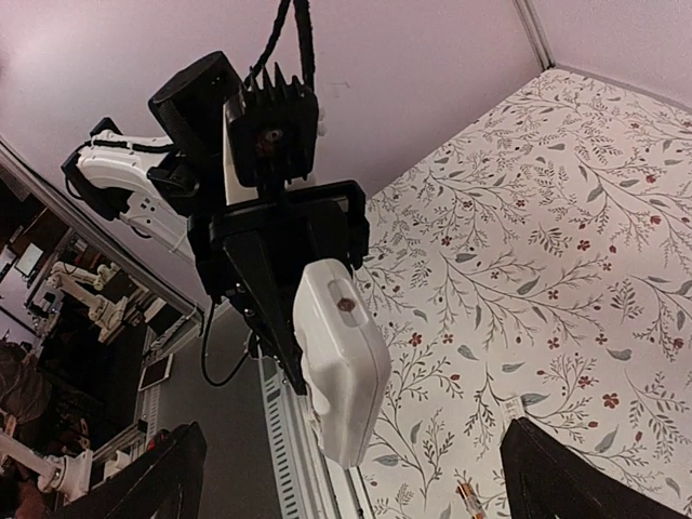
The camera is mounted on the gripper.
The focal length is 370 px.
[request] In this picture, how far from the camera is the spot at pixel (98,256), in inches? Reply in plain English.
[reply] Looks like 43.3 inches.
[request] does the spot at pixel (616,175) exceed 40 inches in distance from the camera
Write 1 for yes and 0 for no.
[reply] 0
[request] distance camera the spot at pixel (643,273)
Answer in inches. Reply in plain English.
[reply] It's roughly 12.7 inches from the lens.
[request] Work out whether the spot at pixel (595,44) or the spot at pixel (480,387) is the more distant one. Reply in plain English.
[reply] The spot at pixel (595,44) is the farther one.
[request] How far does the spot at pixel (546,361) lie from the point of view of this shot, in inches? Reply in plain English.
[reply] That's 13.6 inches.
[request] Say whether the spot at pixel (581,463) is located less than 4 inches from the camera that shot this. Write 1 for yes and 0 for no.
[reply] 1
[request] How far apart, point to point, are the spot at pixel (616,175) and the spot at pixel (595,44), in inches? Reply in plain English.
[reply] Somewhere around 12.8 inches.
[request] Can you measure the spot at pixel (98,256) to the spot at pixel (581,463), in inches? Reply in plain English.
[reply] About 55.0 inches, straight-line.
